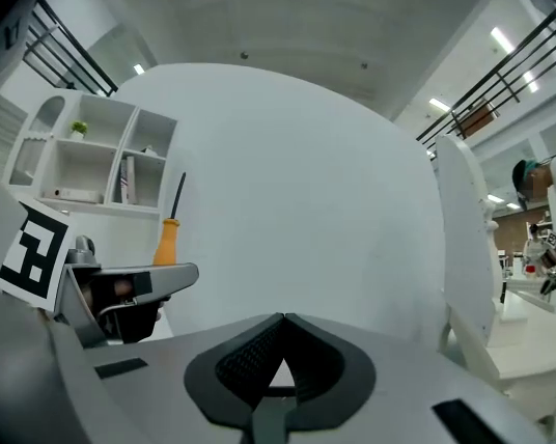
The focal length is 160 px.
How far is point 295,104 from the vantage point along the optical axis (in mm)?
1103

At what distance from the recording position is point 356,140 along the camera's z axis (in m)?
1.05

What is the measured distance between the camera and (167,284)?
120 mm

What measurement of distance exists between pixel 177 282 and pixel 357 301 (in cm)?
105.5

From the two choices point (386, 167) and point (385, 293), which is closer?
point (385, 293)

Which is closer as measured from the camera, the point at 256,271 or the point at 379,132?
the point at 256,271

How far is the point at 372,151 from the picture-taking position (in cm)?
104.4

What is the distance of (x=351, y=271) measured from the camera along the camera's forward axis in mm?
894

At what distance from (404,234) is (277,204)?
951mm

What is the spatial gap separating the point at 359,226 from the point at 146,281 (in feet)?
3.47

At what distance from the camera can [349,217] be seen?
953 millimetres

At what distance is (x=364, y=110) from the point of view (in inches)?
44.33

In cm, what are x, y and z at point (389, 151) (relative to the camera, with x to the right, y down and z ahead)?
(89.1, -59.3, 105.5)

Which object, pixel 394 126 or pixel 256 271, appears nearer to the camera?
pixel 256 271

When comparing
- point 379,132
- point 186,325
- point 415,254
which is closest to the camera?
point 186,325

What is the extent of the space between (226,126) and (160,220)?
0.81 m

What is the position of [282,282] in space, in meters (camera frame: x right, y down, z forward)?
(0.025, 0.356, 0.873)

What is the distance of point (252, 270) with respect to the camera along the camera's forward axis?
2.916ft

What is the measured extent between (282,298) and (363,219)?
728 millimetres

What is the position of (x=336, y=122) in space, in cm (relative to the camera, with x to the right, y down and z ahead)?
(44.0, -78.1, 107.5)

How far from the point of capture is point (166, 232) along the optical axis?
159mm

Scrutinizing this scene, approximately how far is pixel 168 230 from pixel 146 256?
114.6 cm

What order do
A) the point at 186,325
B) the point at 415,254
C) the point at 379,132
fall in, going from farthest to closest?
the point at 379,132 > the point at 415,254 > the point at 186,325
